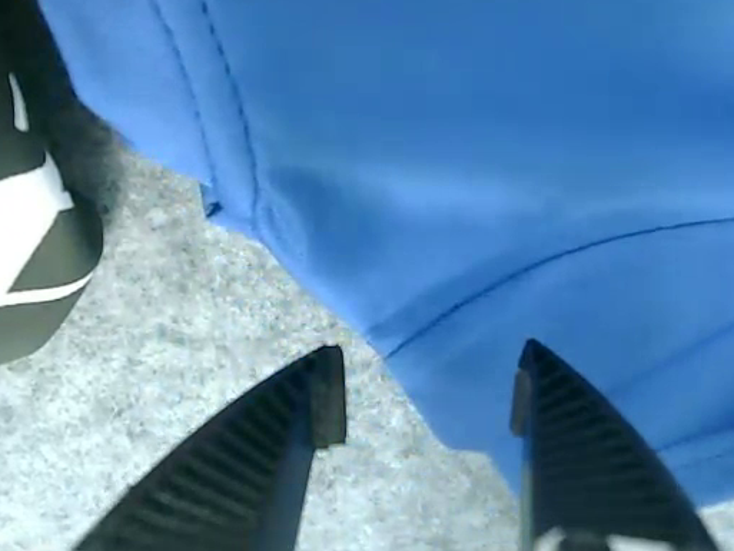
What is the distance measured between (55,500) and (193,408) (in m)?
0.06

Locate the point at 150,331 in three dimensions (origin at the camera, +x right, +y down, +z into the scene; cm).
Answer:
(-5.4, 1.4, 16.4)

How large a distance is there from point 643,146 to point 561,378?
0.06 m

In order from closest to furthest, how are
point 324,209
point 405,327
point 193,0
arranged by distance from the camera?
point 193,0 → point 324,209 → point 405,327

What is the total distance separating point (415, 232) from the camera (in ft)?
0.49

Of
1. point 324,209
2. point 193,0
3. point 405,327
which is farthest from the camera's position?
point 405,327

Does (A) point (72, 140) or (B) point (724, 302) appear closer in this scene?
(A) point (72, 140)

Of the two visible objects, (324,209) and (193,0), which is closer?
(193,0)

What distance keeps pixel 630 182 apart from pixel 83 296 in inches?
5.15

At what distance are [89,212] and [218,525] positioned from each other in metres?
0.08

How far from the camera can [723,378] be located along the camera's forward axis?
0.588 feet

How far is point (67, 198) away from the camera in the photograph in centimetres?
12.1

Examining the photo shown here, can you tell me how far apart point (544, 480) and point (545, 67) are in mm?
82

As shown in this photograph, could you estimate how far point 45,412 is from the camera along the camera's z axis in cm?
17.9

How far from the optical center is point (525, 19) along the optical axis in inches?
4.92

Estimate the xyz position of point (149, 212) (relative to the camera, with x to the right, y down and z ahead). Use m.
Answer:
(-0.049, -0.014, 0.146)

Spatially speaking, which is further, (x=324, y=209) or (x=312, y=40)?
(x=324, y=209)

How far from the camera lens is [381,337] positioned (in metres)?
0.17

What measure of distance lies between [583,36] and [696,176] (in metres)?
0.04

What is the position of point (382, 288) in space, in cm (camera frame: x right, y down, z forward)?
(0.4, 0.3, 15.9)

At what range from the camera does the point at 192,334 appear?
16.5 cm

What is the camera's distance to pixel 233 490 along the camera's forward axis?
0.09 meters

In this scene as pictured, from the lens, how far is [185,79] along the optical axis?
12.9 centimetres
